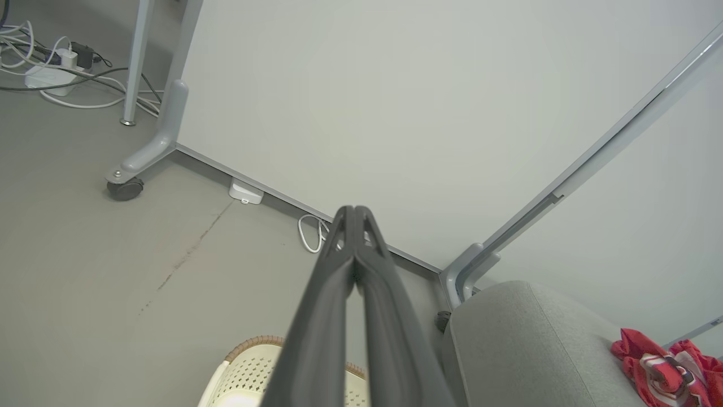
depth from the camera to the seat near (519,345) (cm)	52.6
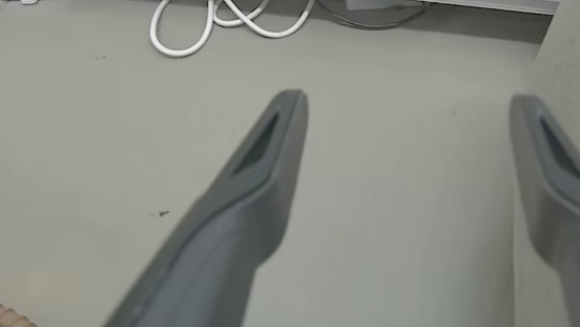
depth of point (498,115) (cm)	55.3
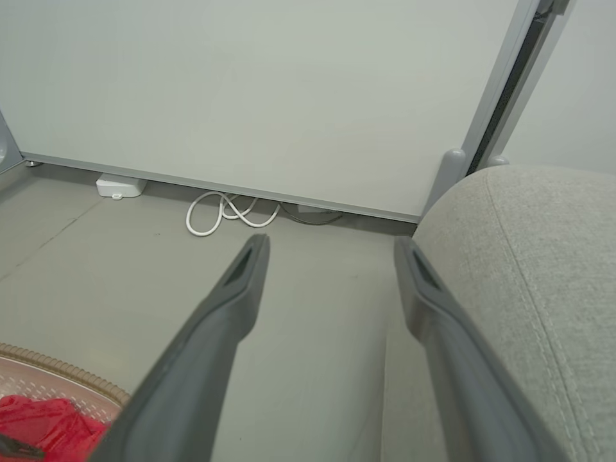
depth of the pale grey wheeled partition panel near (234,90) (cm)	56.3
